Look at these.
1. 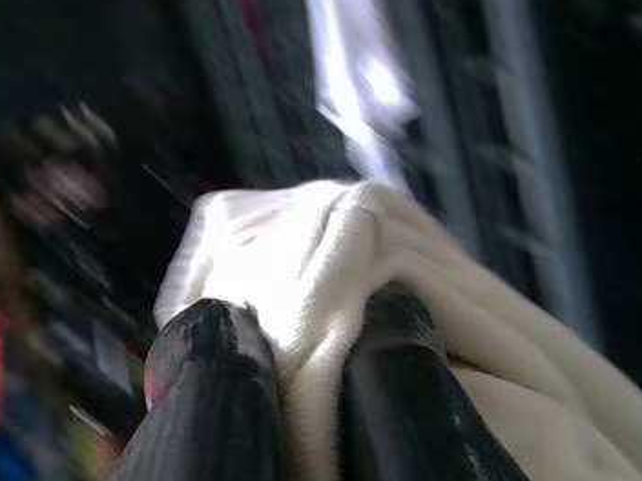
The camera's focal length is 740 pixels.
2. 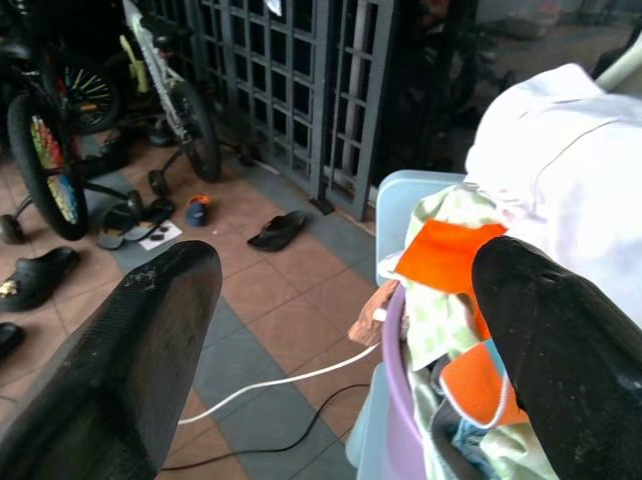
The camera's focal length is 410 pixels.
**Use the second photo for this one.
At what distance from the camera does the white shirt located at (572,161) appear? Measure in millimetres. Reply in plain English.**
214 mm from the camera.

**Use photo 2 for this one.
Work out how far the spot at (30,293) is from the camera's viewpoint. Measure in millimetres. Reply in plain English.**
Approximately 1066 mm.

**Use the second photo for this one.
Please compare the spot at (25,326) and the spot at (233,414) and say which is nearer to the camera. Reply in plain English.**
Should be the spot at (233,414).

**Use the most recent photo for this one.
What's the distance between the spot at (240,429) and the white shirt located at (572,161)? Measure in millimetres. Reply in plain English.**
Estimated: 868 mm.

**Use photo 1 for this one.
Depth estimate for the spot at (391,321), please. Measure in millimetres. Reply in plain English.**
Maybe 80 mm.

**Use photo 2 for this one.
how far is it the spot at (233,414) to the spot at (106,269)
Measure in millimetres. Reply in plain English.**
Just about 613 mm.

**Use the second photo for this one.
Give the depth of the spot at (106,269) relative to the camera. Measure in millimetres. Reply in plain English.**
Close to 1196 mm.

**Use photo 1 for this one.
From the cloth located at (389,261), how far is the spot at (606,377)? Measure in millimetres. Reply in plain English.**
roughly 52 mm

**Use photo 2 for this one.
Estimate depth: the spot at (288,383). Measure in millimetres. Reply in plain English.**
About 958 mm from the camera.

